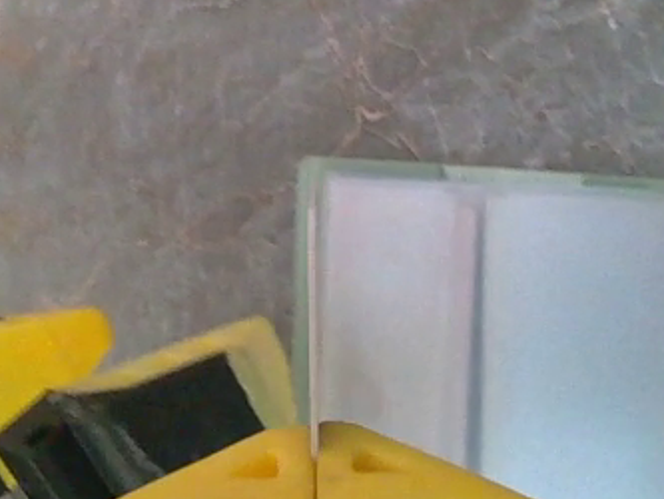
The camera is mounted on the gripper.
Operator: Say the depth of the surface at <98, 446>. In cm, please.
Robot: about 15.7 centimeters
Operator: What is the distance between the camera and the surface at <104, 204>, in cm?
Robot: about 40.3 centimeters
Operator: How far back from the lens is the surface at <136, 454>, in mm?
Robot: about 159 millimeters
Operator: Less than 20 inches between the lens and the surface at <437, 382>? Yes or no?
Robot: yes
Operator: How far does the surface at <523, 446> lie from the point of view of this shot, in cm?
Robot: about 18.1 centimeters
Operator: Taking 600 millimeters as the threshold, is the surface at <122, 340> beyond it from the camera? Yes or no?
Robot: no
